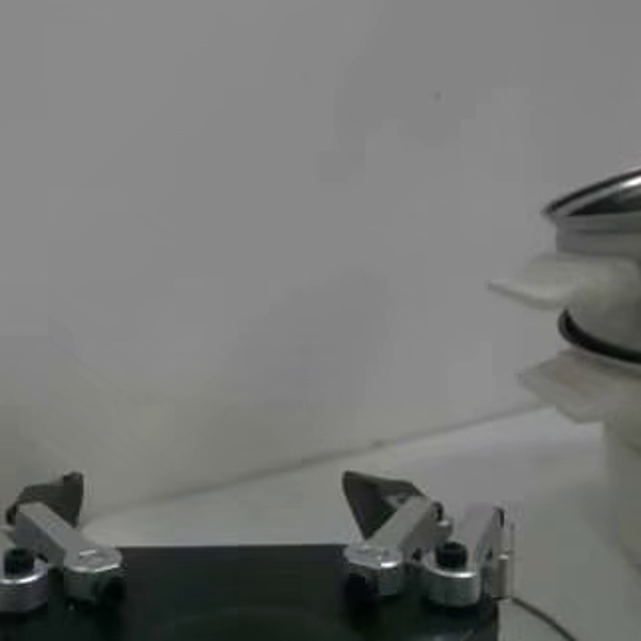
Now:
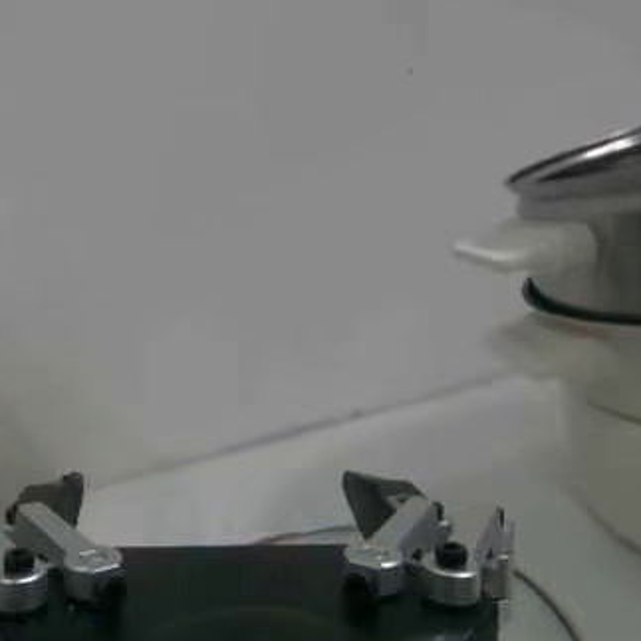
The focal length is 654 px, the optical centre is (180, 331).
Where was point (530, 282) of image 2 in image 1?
[568, 317]
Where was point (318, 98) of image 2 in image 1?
[342, 120]
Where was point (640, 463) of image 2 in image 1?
out of view
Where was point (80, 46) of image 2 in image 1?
[101, 66]
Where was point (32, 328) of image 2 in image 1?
[48, 349]
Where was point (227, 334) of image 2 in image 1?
[245, 358]
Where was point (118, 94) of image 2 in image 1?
[138, 114]
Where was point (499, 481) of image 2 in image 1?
[528, 520]
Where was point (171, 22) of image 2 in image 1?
[194, 43]
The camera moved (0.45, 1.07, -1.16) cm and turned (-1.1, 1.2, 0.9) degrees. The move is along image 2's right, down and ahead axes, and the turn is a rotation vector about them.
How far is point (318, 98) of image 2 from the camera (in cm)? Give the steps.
Match in image 1: (342, 120)
Lens distortion: small
With the camera's turn undone = (342, 120) rotated by (1.1, -1.2, -0.9) degrees = (325, 105)
Shift in x = 325 - 318 = 7 px, too small to triangulate
Depth ≈ 63.2 cm
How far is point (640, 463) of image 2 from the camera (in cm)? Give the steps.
Match in image 1: out of view, so can't triangulate
Depth ≈ 33.9 cm
